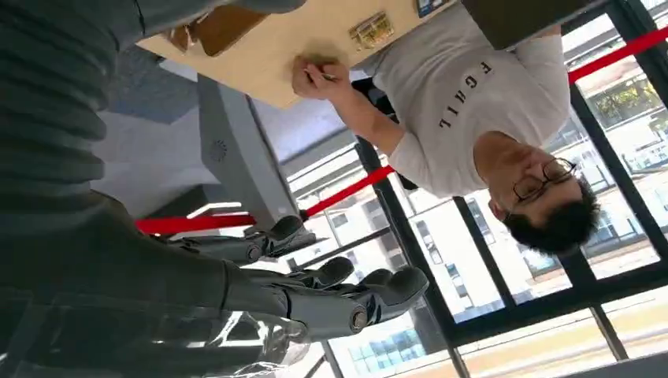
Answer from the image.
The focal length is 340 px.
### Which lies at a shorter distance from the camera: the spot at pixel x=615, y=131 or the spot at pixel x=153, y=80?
the spot at pixel x=153, y=80

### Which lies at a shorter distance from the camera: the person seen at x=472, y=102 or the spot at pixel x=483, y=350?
the person seen at x=472, y=102

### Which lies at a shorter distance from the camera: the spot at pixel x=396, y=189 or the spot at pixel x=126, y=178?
the spot at pixel x=126, y=178

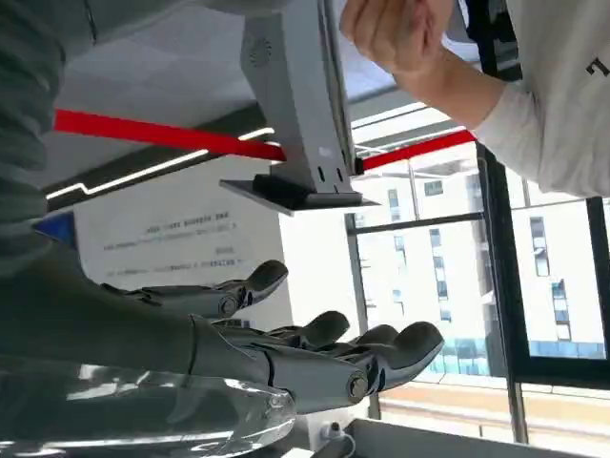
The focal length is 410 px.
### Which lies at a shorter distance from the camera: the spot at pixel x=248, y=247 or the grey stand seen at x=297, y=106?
the grey stand seen at x=297, y=106

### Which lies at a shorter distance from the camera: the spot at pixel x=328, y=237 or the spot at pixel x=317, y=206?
the spot at pixel x=317, y=206

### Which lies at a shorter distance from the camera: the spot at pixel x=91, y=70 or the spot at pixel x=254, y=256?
the spot at pixel x=91, y=70

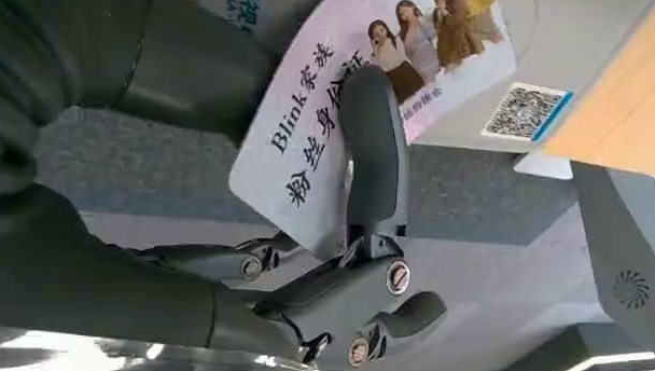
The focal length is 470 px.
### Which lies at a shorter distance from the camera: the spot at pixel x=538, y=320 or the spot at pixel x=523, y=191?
the spot at pixel x=523, y=191

